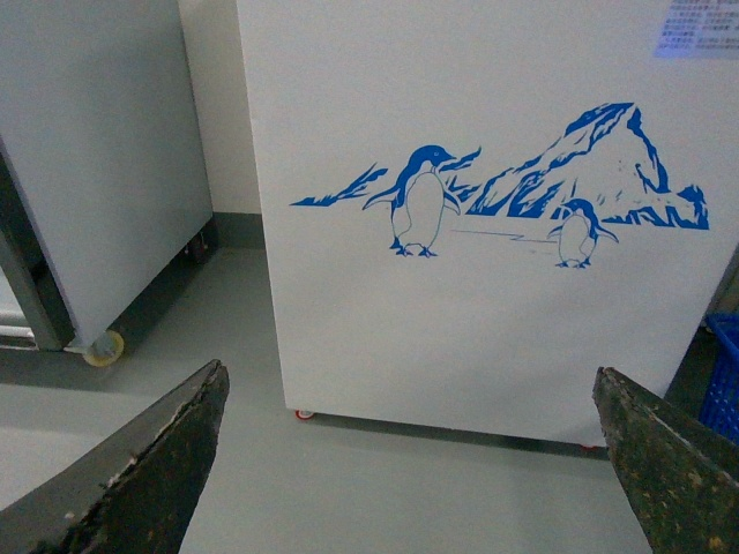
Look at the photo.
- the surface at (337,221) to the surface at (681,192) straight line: 34 cm.
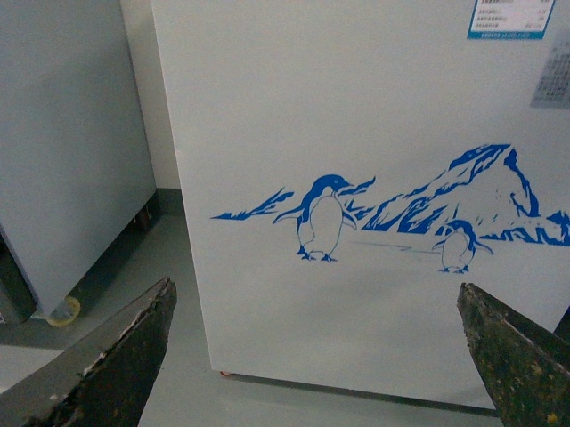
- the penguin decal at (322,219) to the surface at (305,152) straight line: 9 cm.
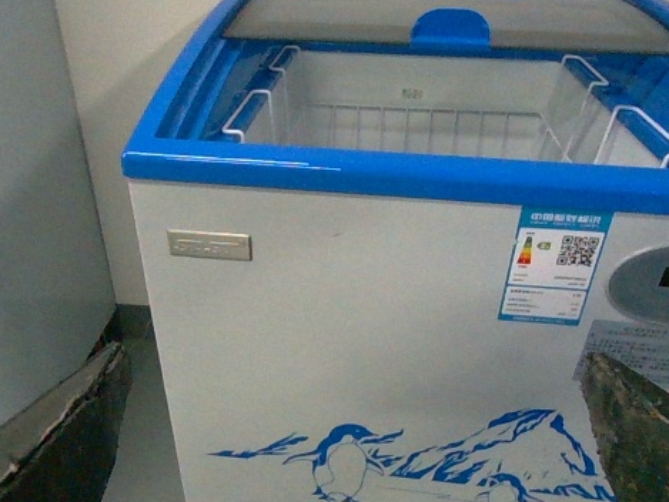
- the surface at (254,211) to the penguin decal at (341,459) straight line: 28 cm.
